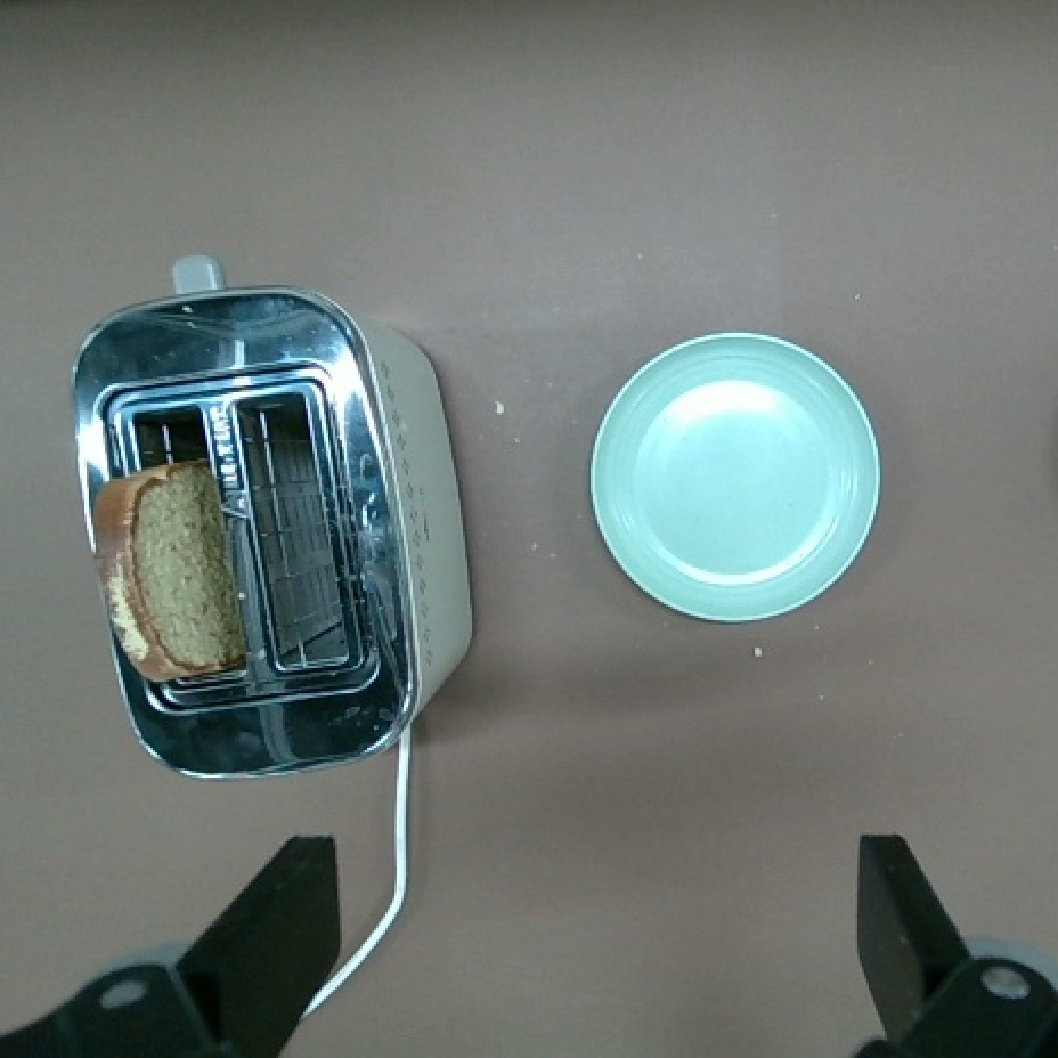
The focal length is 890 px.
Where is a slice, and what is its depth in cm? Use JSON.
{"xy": [172, 591], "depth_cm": 41.9}
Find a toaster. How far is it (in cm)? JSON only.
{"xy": [308, 407], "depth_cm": 43.6}
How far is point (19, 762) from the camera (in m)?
0.631
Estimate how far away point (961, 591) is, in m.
0.641
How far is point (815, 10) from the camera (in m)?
0.605
